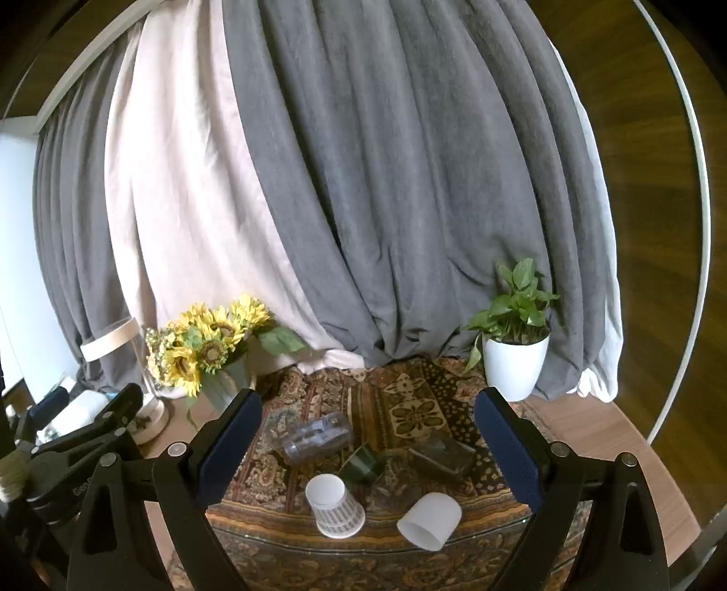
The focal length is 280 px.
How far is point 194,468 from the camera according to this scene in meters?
0.061

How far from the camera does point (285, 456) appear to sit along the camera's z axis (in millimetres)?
463

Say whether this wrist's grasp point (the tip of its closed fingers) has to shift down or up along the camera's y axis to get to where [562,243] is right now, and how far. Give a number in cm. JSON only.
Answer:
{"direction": "up", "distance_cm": 15.3}

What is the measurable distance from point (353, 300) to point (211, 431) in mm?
498

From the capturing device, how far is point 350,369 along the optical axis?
2.202 feet

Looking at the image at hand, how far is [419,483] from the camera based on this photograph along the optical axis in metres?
0.377

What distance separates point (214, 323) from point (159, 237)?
28.0 cm

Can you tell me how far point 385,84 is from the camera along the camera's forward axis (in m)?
0.378

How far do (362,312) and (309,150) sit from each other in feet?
1.142

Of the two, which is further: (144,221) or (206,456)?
(144,221)

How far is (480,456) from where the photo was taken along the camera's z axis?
0.400 metres

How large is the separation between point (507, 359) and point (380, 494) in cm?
31.9

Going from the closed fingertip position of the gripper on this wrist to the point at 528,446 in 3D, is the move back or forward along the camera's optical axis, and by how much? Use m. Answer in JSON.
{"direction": "back", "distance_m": 0.061}

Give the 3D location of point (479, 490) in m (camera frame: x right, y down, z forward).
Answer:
(0.171, 0.271, 0.338)

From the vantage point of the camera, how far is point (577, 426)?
0.386 meters

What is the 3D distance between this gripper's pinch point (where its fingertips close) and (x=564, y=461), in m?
0.091

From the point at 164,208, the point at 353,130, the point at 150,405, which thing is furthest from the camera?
the point at 150,405

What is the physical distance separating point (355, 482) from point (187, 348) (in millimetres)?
368

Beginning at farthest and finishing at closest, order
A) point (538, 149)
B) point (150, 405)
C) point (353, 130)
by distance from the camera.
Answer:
point (150, 405)
point (353, 130)
point (538, 149)

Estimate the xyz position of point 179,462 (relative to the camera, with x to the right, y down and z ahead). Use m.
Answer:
(-0.055, 0.044, 0.060)

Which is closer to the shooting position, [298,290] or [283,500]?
[283,500]

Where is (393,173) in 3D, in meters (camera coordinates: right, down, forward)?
(0.049, -0.255, 0.470)

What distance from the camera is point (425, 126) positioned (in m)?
0.455

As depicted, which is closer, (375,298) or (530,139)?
(530,139)

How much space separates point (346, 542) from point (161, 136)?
2.876ft

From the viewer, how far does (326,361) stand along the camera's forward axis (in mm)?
705

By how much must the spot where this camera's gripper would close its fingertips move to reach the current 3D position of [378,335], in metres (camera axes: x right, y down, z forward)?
(0.024, 0.015, 0.492)
